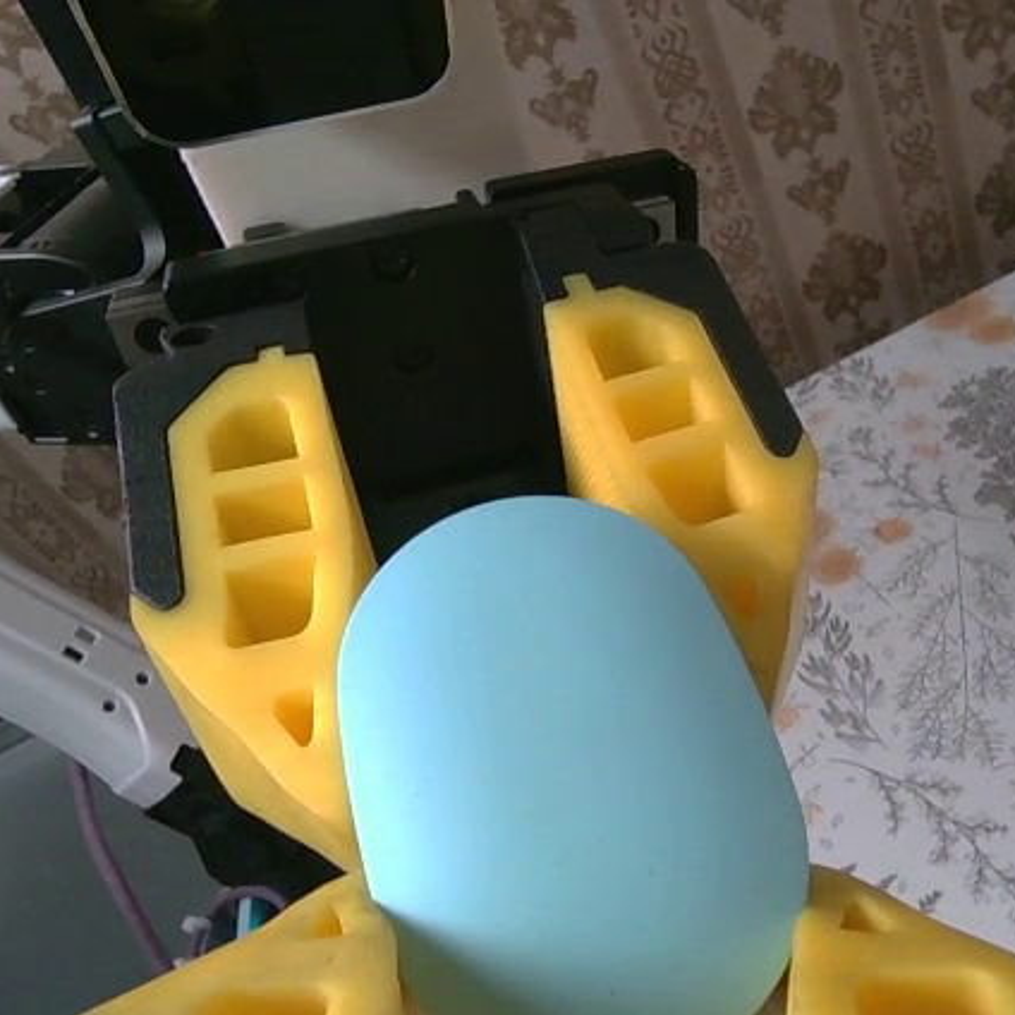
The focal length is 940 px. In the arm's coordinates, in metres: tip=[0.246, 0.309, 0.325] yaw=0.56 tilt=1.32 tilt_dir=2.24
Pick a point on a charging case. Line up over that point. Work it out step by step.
Charging case: pixel (568, 815)
Spot straight below the gripper: (590, 929)
Error right in the picture ≈ 0.007 m (measured parallel to the ground, though from here the point appears left of the landing spot)
Error up in the picture ≈ -0.001 m
Picture right, in the arm's axes = (cos(yaw), sin(yaw)) = (cos(0.56), sin(0.56)) = (0.847, 0.531)
Picture up, in the arm's axes = (-sin(yaw), cos(yaw)) = (-0.531, 0.847)
Move = error right × picture right + error up × picture up = 0.007 × (0.847, 0.531) + (-0.001) × (-0.531, 0.847) = (0.006, 0.003) m
Goal = tip + move = (0.246, 0.309) + (0.006, 0.003) = (0.252, 0.312) m
Distance to move = √(0.006² + 0.003²) = 0.007 m
Lined up already (within 0.02 m)? 0.007 < 0.02, so yes
